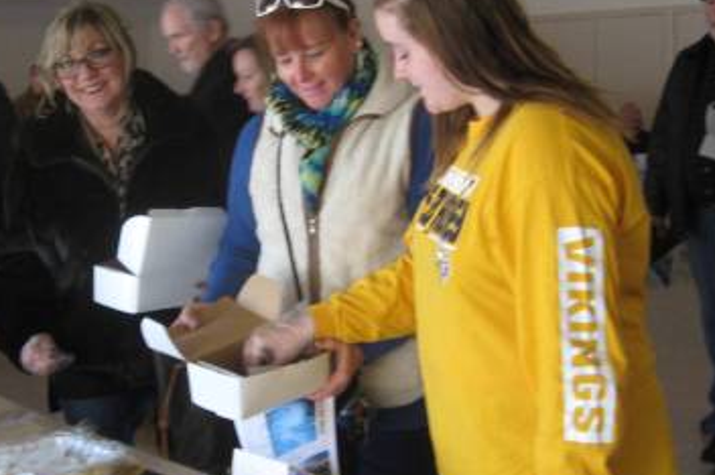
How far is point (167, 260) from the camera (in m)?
2.201
